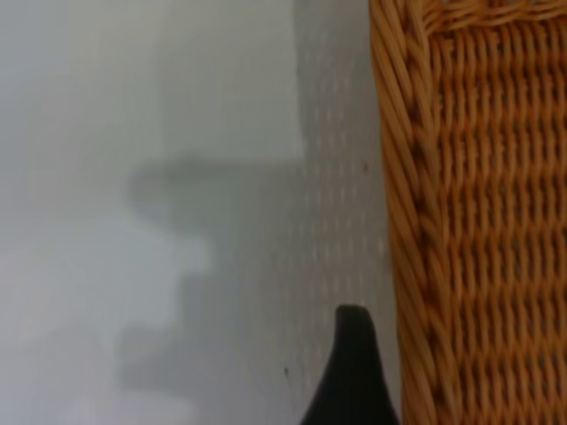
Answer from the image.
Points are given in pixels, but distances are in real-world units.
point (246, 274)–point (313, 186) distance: 5.2 cm
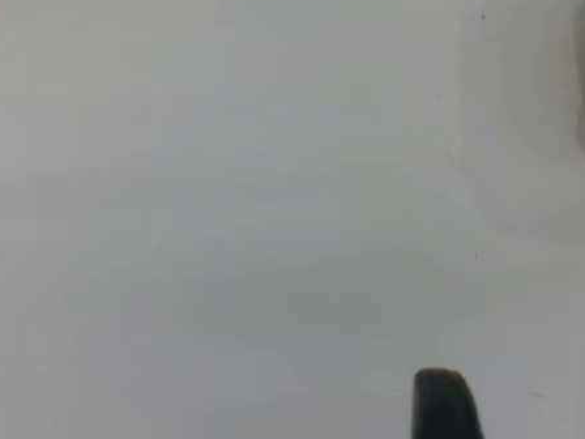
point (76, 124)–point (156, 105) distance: 5.8 cm
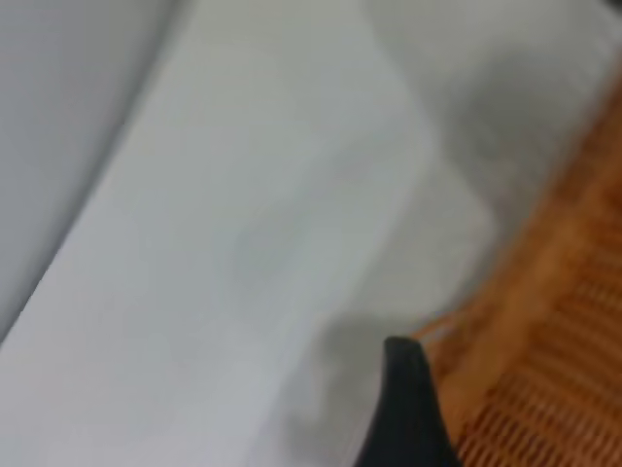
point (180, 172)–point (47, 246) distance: 11.1 cm
